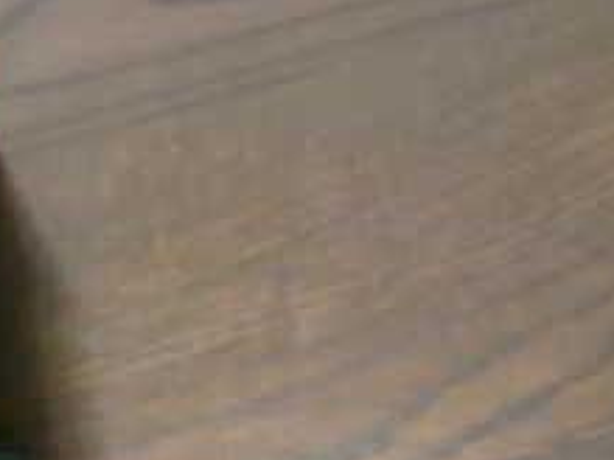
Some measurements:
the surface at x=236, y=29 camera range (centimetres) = 44.3
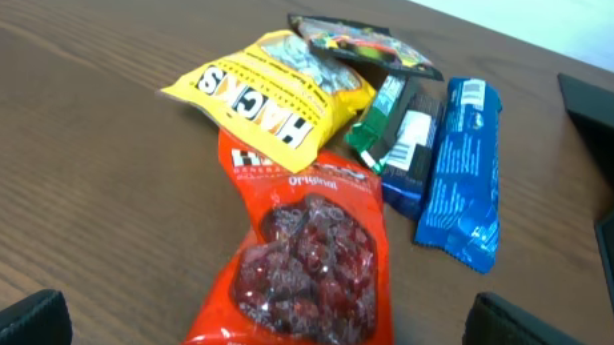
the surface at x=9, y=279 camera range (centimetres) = 21.0
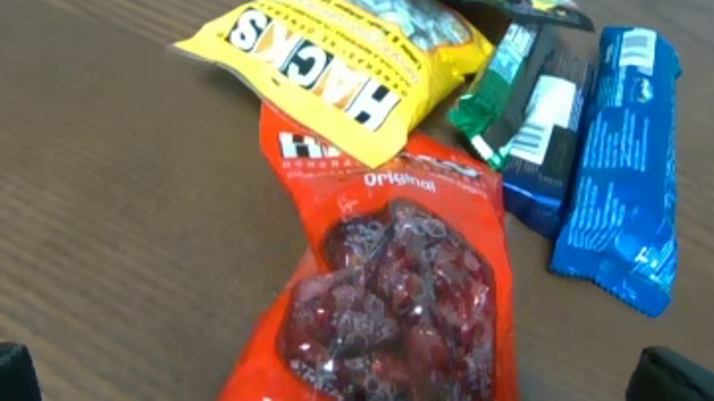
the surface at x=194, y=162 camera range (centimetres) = 29.0
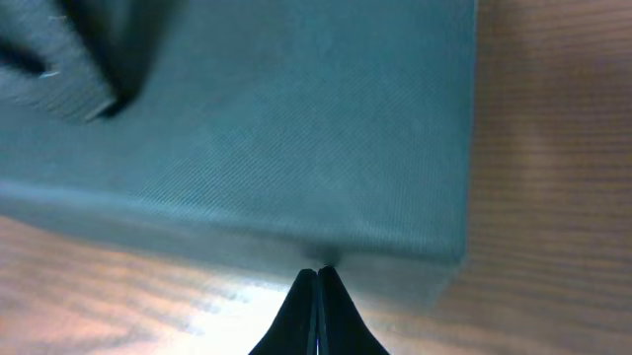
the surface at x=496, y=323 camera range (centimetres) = 12.9
